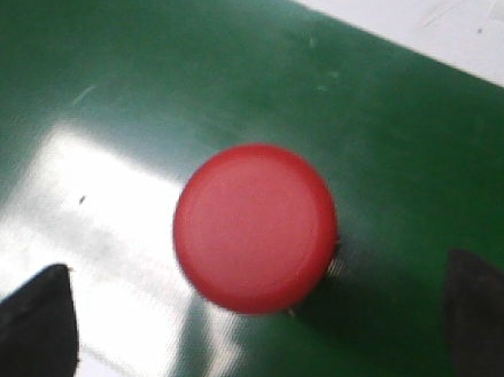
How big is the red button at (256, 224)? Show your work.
True size ≈ 3.3 cm
Edges: (217, 304), (293, 153)
Size in the image = √((293 − 217)² + (304 − 153)²) = 169 px
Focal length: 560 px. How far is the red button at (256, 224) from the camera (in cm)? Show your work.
Depth = focal length × true size ÷ size in the image = 560 × 3.3 ÷ 169 = 10.9 cm
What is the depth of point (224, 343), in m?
0.195
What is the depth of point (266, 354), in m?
0.193
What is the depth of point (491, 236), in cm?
19.5
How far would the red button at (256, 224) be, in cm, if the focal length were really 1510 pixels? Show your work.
Depth = focal length × true size ÷ size in the image = 1510 × 3.3 ÷ 169 = 29.5 cm
